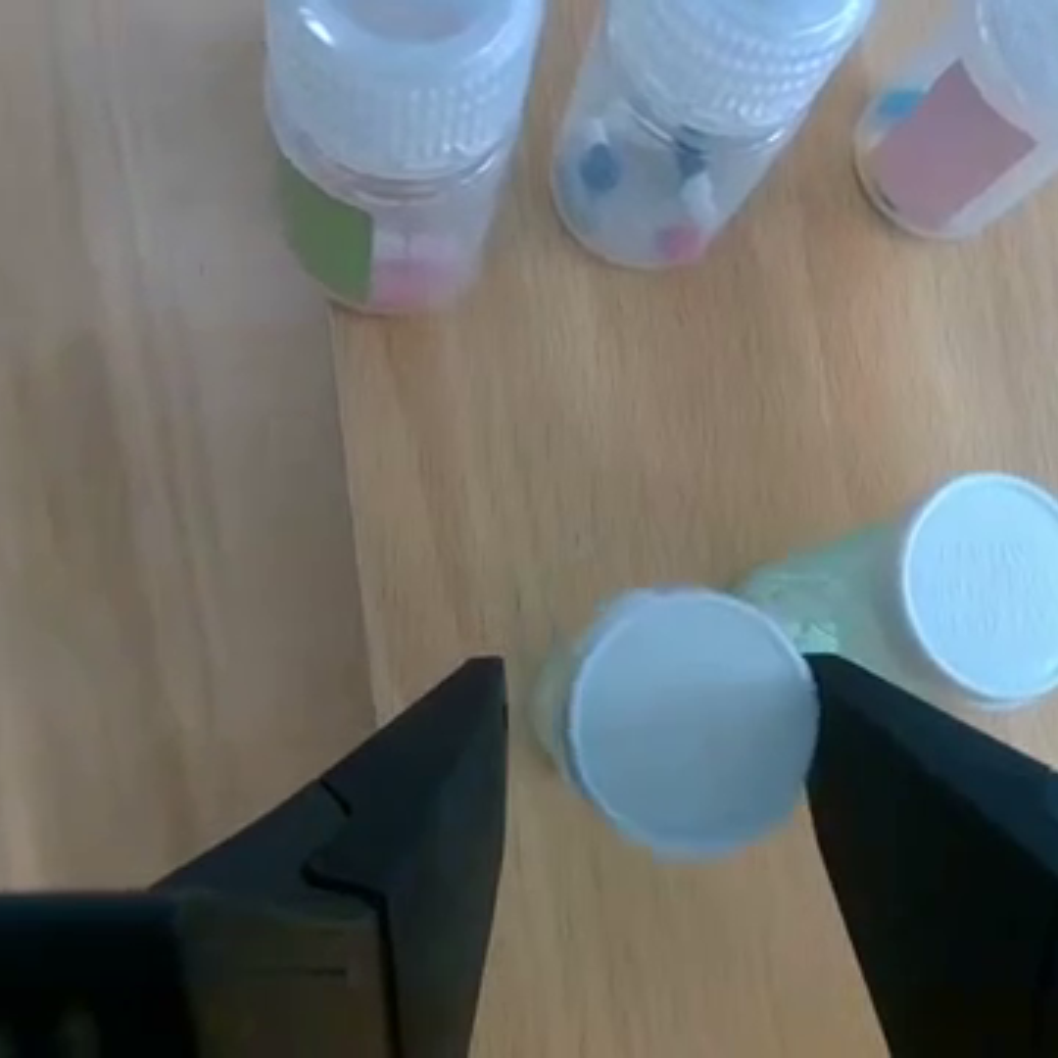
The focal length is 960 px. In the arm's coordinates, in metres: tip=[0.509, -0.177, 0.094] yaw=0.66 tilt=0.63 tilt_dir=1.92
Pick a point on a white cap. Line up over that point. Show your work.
White cap: pixel (692, 721)
Where the gripper would land: (671, 691)
Error right in the picture ≈ -0.002 m
Error up in the picture ≈ -0.004 m
Picture right, in the arm's axes = (cos(yaw), sin(yaw)) = (cos(0.66), sin(0.66)) = (0.790, 0.613)
Picture up, in the arm's axes = (-sin(yaw), cos(yaw)) = (-0.613, 0.790)
Move = error right × picture right + error up × picture up = -0.002 × (0.790, 0.613) + (-0.004) × (-0.613, 0.790) = (0.001, -0.004) m
New position = tip + move = (0.509, -0.177) + (0.001, -0.004) = (0.510, -0.181) m
Length of the move = √(0.001² + (-0.004)²) = 0.004 m
Lined up already (within 0.02 m)? 0.004 < 0.02, so yes
